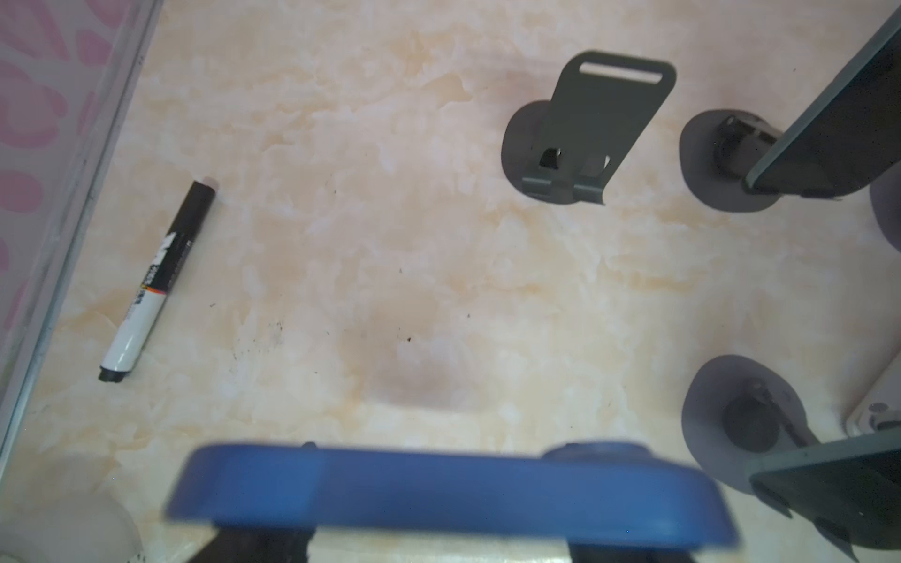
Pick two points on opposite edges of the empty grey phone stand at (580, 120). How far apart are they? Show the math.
Physical span ≈ 10.1 cm
Edges: (534, 198), (621, 54)
Apparent span = √((621 - 534)² + (198 - 54)²) = 168 px
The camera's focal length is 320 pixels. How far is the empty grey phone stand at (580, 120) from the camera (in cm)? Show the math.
Distance = focal length · physical span / apparent span = 320 · 10.1 / 168 = 19.2 cm
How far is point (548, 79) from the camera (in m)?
0.265
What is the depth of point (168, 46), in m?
0.274
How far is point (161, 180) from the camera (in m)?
0.254
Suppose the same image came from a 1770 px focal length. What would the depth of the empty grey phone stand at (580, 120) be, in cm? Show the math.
Distance = focal length · physical span / apparent span = 1770 · 10.1 / 168 = 106.4 cm
